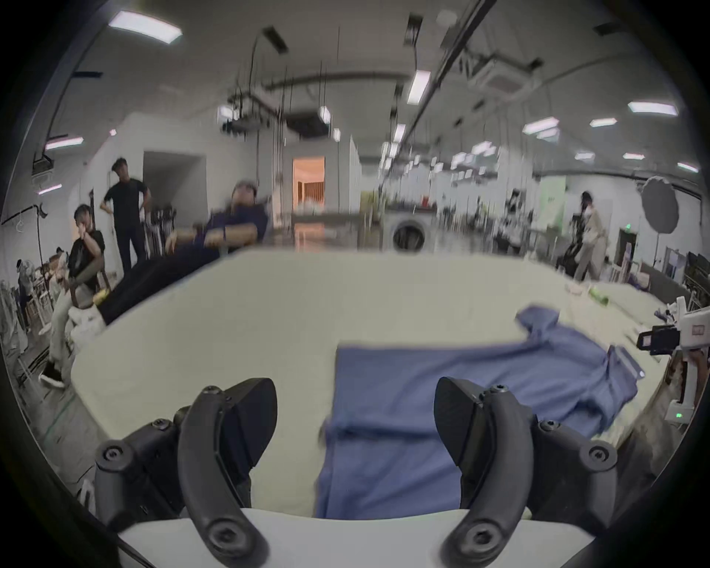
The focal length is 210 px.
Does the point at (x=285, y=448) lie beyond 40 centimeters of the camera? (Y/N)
N.
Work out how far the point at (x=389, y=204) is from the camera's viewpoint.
~209.4 centimeters.
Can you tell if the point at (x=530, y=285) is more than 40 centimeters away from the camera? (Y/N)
Y.
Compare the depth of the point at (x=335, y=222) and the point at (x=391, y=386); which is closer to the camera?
The point at (x=391, y=386).
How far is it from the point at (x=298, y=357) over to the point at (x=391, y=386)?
~17.7 centimeters.
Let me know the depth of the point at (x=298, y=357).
~36.7 centimeters.
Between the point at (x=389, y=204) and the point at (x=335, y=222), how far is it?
~60.5 centimeters.
